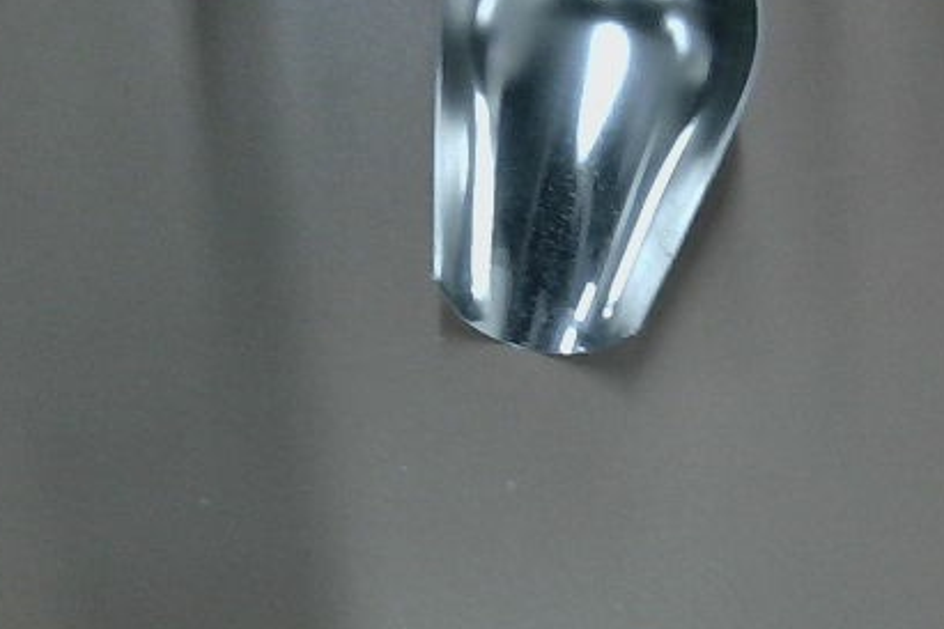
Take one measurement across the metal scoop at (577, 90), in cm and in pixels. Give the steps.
Real span ≈ 9.4 cm
Opposite edges: (445, 57), (734, 129)
Apparent span = √((734 − 445)² + (129 − 57)²) = 298 px
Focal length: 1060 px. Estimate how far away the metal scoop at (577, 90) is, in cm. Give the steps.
Depth = focal length × real span / apparent span = 1060 × 9.4 / 298 = 33.4 cm
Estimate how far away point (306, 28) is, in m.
0.356
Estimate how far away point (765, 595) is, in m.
0.360
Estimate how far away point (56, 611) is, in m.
0.350
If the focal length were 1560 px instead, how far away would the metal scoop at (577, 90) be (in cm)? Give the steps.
Depth = focal length × real span / apparent span = 1560 × 9.4 / 298 = 49.2 cm
